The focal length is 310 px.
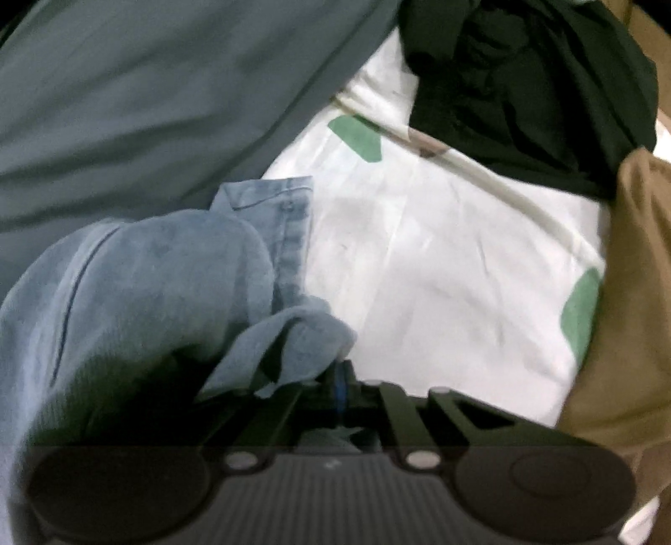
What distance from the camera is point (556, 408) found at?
4.55 inches

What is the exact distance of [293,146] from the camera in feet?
0.693

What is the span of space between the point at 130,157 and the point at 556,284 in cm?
23.5

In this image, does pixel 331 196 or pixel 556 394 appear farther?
pixel 331 196

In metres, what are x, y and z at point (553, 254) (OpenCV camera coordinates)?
(0.120, -0.017, 0.139)

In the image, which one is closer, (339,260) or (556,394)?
(556,394)

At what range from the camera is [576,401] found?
0.356ft

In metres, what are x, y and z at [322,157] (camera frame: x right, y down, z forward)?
(-0.008, -0.087, 0.202)

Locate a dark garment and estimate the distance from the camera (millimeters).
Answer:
[524,84], 153 millimeters

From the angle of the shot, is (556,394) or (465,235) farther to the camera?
(465,235)

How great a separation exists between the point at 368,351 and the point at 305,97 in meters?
0.175

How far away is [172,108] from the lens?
13.4cm

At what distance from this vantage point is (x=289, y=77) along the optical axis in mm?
170

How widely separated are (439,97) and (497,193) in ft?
0.278

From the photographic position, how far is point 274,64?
0.158 m

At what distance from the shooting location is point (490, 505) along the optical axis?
0.129ft

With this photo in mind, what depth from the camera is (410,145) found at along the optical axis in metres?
0.191

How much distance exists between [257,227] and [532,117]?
198 millimetres

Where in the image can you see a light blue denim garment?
(167, 273)
